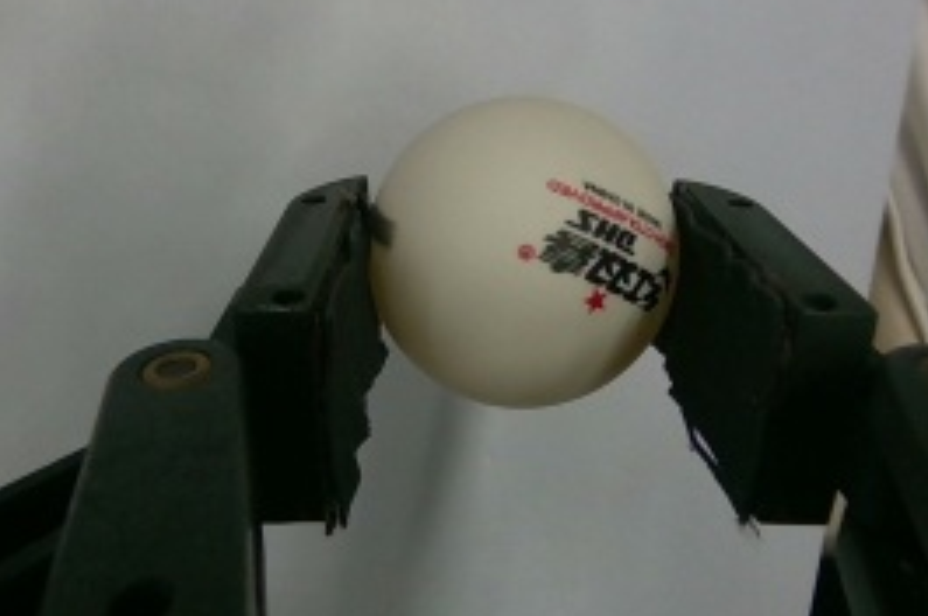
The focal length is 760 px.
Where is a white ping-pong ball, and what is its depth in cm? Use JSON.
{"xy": [523, 246], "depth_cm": 8.2}
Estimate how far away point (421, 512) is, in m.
0.15
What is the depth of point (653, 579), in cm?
16.0
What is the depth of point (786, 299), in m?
0.07
